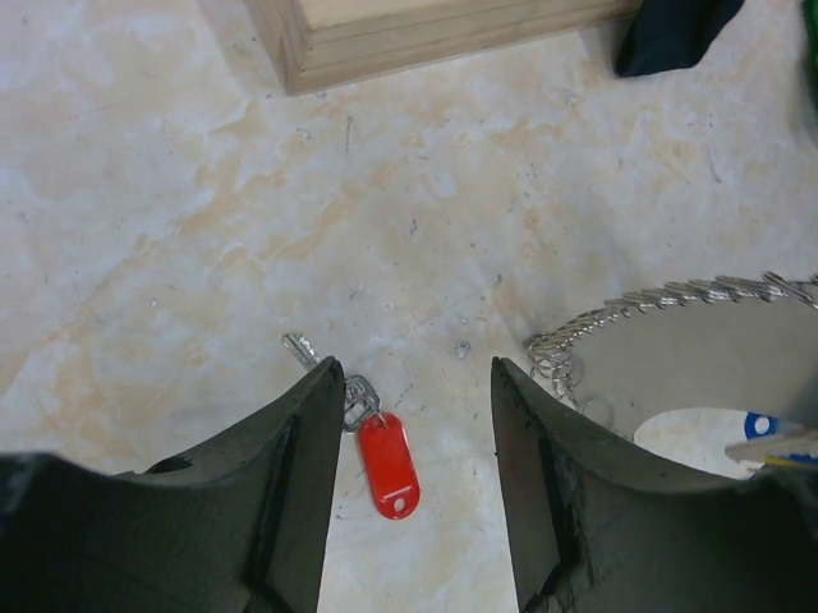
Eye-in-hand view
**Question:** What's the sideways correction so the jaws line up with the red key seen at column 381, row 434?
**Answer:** Left: 1.7 cm.

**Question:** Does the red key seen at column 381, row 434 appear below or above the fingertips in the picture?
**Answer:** Below.

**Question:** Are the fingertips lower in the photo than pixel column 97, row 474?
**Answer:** No.

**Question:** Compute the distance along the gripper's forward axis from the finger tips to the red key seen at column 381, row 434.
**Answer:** ~2.0 cm.

